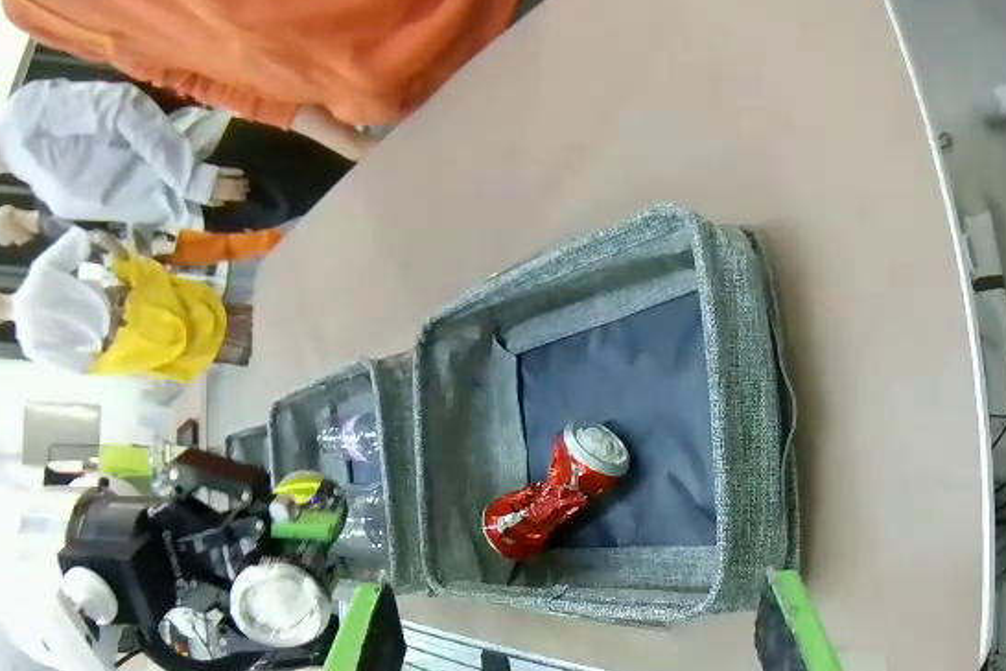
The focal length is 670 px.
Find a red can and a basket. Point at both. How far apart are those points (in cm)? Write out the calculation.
Red can: pixel (557, 491), depth ~ 46.5 cm
Basket: pixel (754, 426), depth ~ 33.3 cm
Difference across the image ~ 11.2 cm
Depth difference = 46.5 - 33.3 = 13.2 cm
Distance = sqrt(difference across the image**2 + depth difference**2) = sqrt(11.2**2 + 13.2**2) = 17.3 cm
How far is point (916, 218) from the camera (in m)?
0.317
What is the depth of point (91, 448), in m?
4.553
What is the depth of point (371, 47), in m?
0.649
